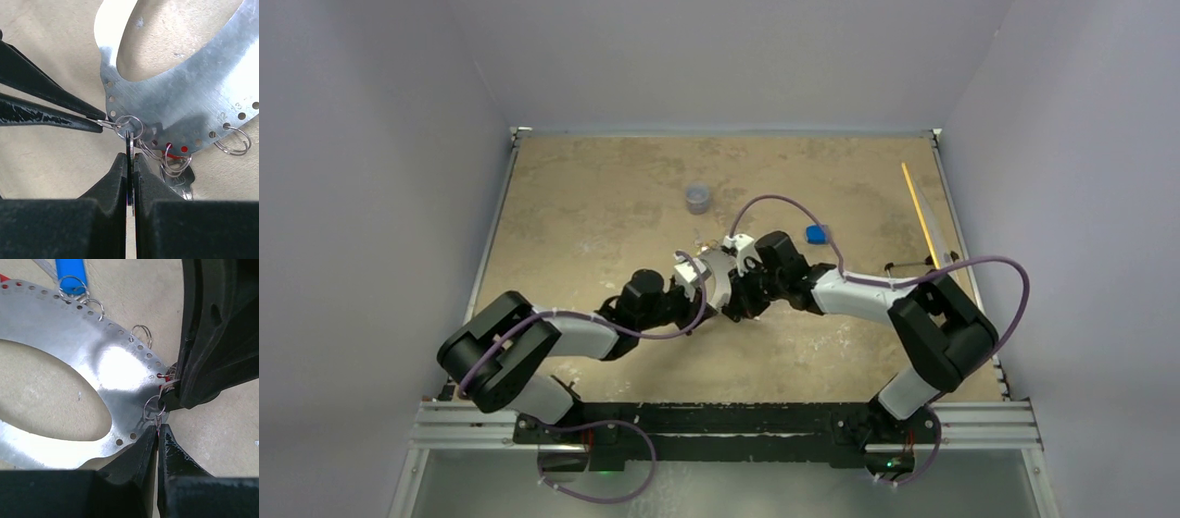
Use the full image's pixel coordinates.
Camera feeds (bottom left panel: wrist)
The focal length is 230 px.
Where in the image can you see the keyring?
[101, 311]

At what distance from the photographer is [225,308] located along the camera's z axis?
0.265 feet

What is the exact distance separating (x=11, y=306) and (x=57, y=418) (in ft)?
0.297

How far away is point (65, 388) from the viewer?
180 mm

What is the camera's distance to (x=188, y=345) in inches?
4.85

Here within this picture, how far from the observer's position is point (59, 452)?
0.540ft

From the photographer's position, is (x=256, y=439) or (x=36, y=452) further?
(x=256, y=439)

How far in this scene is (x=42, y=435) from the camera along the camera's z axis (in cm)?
16.9

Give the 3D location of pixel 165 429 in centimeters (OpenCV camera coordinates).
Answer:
(2.0, 2.3, 12.9)

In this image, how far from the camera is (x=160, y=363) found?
0.184 metres

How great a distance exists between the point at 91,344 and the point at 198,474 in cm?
14.0

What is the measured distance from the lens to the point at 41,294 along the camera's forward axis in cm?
19.3

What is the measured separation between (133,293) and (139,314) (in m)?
0.022

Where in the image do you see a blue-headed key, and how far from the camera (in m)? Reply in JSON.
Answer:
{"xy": [70, 270], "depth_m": 0.203}

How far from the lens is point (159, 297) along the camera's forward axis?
213 millimetres

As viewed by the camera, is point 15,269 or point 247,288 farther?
point 15,269

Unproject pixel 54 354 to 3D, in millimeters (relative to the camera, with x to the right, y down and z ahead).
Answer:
(-54, -25, 183)

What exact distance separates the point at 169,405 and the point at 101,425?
0.053 metres

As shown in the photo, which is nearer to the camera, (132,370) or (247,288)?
(247,288)
